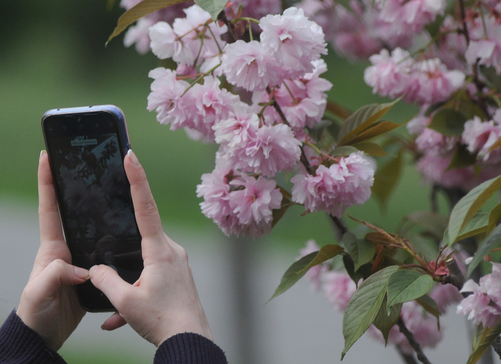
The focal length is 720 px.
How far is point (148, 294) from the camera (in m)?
0.496
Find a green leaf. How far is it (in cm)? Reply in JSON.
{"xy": [365, 306], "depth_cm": 49.0}
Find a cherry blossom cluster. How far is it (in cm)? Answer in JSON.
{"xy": [254, 114], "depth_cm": 52.1}
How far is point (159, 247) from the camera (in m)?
0.510
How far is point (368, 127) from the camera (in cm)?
57.0
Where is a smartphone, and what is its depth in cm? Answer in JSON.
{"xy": [94, 193], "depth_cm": 56.4}
